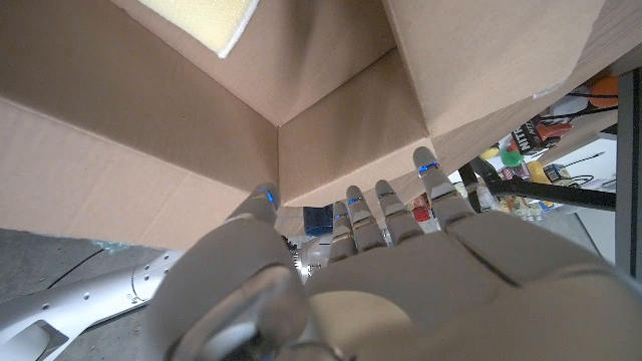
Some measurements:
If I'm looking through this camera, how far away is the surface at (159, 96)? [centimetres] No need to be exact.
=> It's roughly 21cm from the lens.
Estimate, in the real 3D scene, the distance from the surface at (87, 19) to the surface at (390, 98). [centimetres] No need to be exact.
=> Just about 28cm.
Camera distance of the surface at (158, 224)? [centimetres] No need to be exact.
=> I'd say 24cm.
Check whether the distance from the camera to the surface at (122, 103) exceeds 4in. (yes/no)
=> Yes
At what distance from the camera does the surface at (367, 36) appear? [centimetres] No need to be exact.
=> Approximately 26cm.
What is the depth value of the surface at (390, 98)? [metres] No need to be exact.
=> 0.26m.
